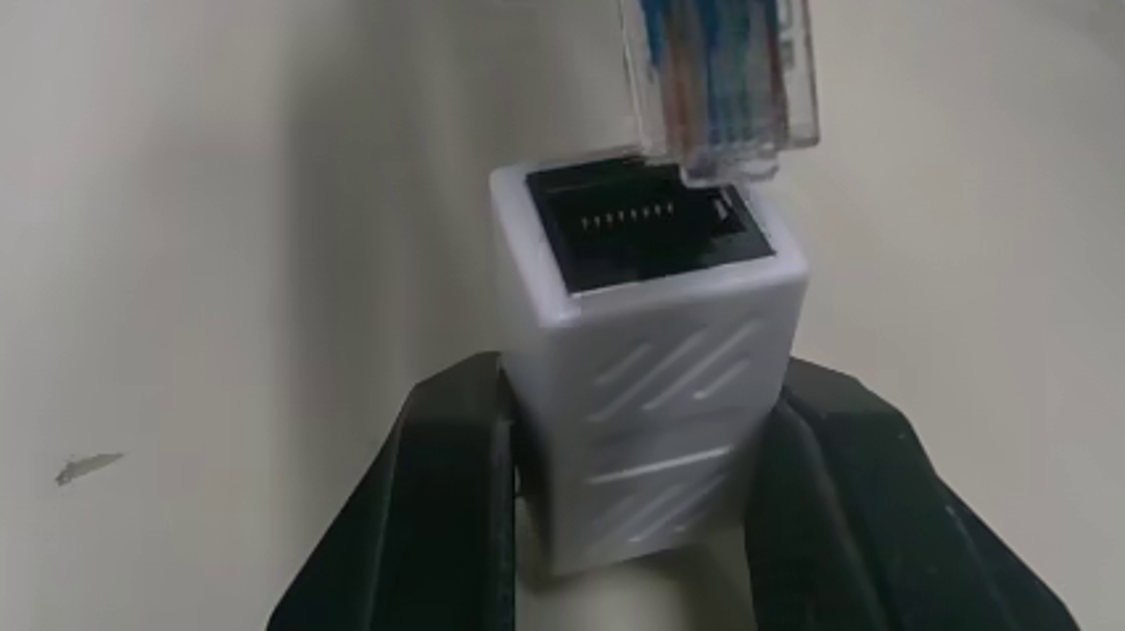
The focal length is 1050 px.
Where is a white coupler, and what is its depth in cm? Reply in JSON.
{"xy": [645, 355], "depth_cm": 7.8}
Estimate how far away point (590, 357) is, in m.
0.08
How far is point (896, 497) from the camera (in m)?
0.07
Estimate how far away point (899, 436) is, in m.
0.08
